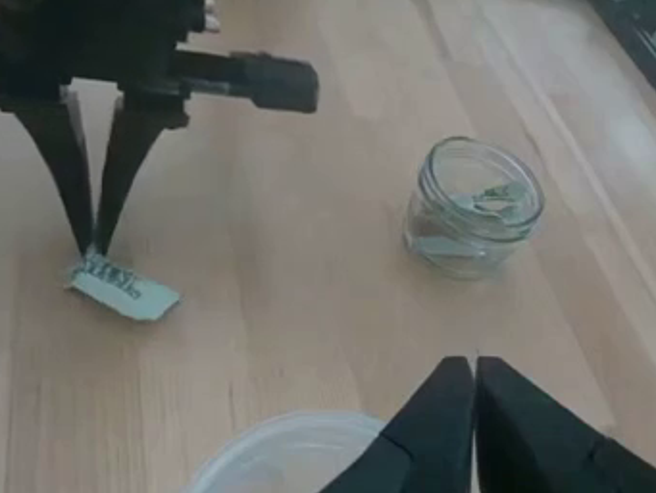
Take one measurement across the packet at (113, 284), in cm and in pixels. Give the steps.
Actual span ≈ 4.3 cm
Edge pixels: (79, 266), (164, 311)
Span in the image = √((164 − 79)² + (311 − 266)²) = 96 px
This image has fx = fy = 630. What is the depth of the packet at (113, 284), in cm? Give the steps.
Depth = focal length × actual span ÷ span in the image = 630 × 4.3 ÷ 96 = 28.2 cm
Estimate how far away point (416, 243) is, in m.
0.359
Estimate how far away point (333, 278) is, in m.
0.329
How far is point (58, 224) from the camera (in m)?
0.291
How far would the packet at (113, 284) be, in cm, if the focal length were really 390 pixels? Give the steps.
Depth = focal length × actual span ÷ span in the image = 390 × 4.3 ÷ 96 = 17.5 cm
